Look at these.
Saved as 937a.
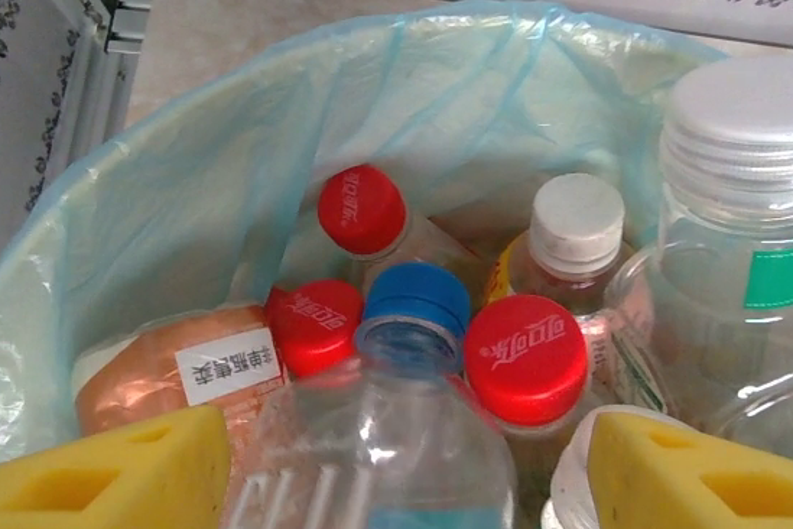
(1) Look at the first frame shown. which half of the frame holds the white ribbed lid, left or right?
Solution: Right
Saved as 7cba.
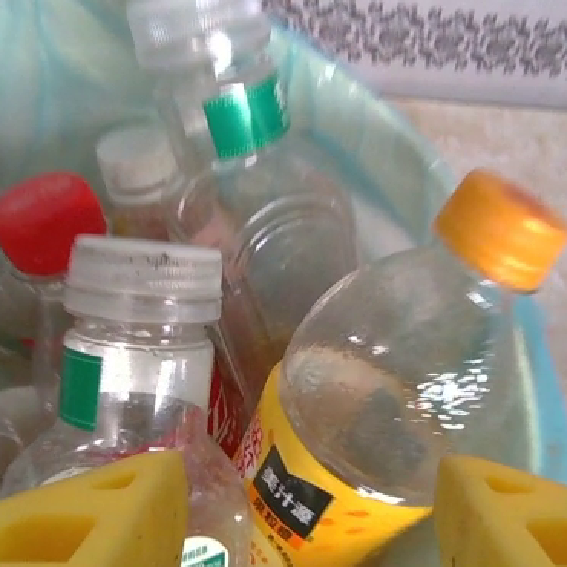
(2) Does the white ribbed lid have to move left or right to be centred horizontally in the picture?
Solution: Right
